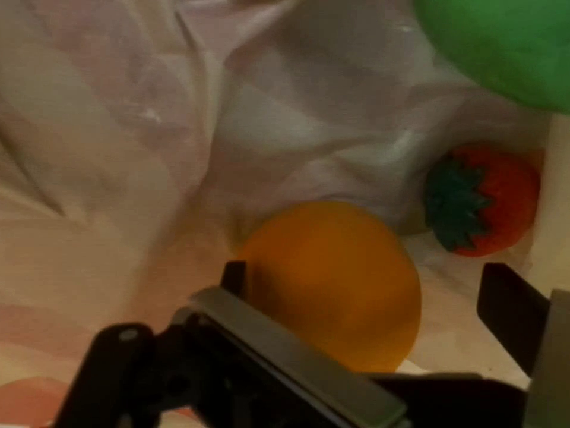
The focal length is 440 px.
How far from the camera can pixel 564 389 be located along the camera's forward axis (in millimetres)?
82

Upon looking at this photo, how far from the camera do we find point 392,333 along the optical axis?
15.5cm

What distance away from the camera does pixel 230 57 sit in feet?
0.42

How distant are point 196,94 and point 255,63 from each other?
0.02 m

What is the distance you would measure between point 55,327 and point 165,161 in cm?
9.2

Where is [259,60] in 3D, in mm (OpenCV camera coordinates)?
(-8, -47, 133)

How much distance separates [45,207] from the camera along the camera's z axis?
0.501 ft

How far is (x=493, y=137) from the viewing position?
163 mm

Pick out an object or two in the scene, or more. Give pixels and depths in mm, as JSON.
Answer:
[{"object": "orange", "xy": [340, 297], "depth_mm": 147}]

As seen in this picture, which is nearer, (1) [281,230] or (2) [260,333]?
(2) [260,333]

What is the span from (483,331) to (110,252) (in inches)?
6.21

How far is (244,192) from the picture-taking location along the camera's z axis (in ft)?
0.54

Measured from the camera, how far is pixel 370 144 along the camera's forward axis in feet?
0.53

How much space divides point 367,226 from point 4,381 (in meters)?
0.17

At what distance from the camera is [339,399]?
77 millimetres

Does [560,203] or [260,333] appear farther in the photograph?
[560,203]

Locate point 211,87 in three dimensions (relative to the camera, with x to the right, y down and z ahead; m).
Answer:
(-0.022, -0.039, 0.134)

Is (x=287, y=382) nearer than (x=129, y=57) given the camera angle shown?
Yes
